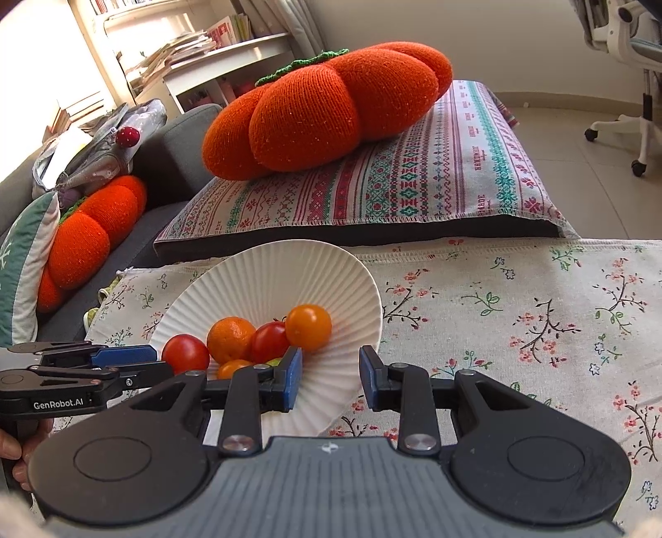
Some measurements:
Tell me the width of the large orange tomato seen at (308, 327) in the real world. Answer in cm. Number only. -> 3.2
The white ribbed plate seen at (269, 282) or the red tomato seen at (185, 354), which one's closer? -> red tomato
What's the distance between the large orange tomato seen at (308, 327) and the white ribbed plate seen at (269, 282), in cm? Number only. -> 9.3
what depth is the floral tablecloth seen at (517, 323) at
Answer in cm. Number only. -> 19.7
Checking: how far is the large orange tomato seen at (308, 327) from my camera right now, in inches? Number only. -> 8.1
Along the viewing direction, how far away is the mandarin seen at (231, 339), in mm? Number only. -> 229
